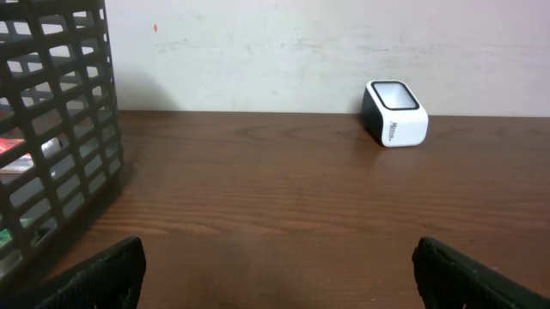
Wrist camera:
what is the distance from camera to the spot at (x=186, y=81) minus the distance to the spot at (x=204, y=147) Roughly 0.10 m farther from the camera.
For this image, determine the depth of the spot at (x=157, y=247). Maybe 0.30 m.
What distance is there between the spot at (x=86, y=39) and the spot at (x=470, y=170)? Just about 0.54 m.
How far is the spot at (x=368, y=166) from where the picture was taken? Around 0.44 m.
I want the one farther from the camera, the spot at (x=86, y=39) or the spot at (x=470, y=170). The spot at (x=470, y=170) is further away.
